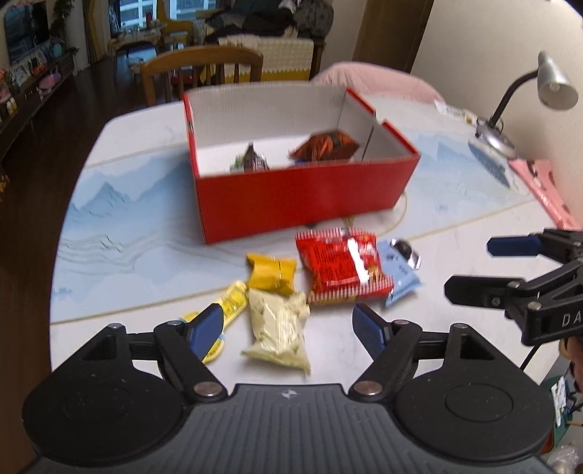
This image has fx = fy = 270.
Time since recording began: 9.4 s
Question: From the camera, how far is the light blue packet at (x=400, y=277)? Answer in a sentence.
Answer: In this image, the depth of the light blue packet at (x=400, y=277) is roughly 29.9 cm.

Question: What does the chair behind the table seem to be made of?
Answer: It seems to be made of wood.

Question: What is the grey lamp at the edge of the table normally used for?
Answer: It is normally used to light up the area around it.

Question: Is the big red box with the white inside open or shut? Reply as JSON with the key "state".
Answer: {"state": "open"}

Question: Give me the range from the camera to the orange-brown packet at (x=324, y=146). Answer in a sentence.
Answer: From the lens, the orange-brown packet at (x=324, y=146) is about 37.1 cm away.

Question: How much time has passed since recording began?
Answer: 9.4 s

